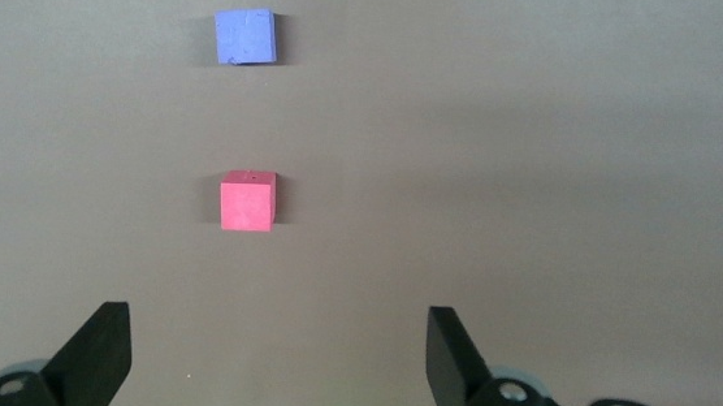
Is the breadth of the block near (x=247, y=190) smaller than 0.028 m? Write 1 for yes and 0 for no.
0
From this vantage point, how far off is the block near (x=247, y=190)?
Estimated at 601 mm.
